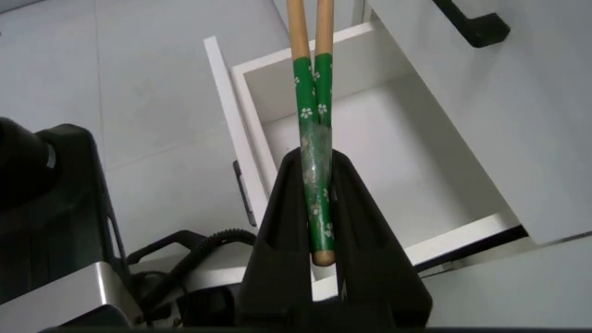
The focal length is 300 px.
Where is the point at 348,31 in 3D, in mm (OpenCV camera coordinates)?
(81, -196, 431)

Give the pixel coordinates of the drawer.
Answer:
(227, 102)

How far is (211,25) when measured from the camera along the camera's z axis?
3.876 feet

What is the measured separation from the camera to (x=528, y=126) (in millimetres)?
220

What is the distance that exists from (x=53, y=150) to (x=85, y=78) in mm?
1038

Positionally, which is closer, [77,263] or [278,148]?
[77,263]

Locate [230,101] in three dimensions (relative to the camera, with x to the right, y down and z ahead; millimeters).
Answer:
(-75, -80, 364)

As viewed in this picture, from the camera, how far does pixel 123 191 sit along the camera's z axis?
3.171ft

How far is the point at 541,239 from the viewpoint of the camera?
24.5 centimetres

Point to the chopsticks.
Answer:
[310,83]

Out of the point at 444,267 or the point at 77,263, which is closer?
the point at 77,263

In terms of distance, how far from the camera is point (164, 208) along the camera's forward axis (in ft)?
3.013

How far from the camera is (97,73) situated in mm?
1194

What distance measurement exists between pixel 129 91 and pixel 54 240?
3.057ft

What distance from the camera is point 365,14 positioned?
0.445 meters

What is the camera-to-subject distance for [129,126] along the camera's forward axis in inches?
41.86

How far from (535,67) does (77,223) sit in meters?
0.462

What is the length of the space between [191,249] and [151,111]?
62.8 centimetres
